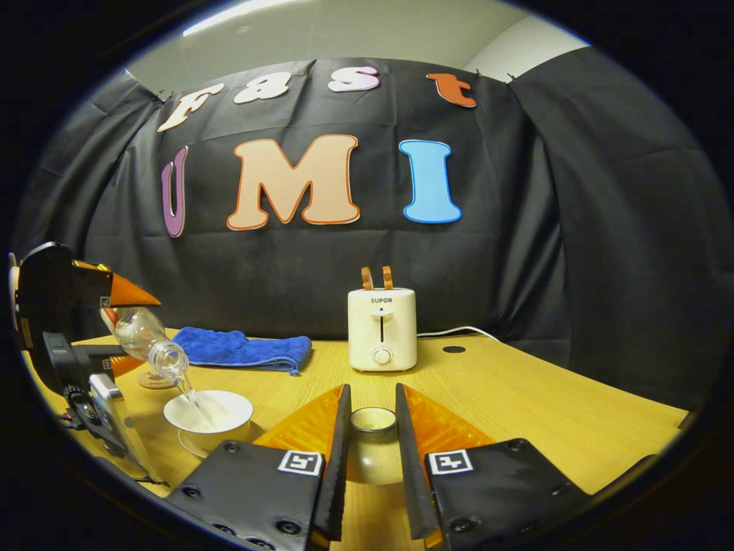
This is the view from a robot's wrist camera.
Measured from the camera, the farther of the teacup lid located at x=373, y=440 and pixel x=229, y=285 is pixel x=229, y=285.
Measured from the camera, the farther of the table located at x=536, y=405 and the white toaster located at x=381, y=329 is the white toaster.
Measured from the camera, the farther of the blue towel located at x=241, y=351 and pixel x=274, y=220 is pixel x=274, y=220.
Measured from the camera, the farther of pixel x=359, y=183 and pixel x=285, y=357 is pixel x=359, y=183.
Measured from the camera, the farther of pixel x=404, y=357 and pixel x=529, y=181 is pixel x=529, y=181.
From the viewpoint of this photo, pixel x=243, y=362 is forty-three centimetres away.
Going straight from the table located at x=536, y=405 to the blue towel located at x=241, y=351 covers fifty-five centimetres.
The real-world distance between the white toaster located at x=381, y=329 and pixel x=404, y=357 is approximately eight centimetres.
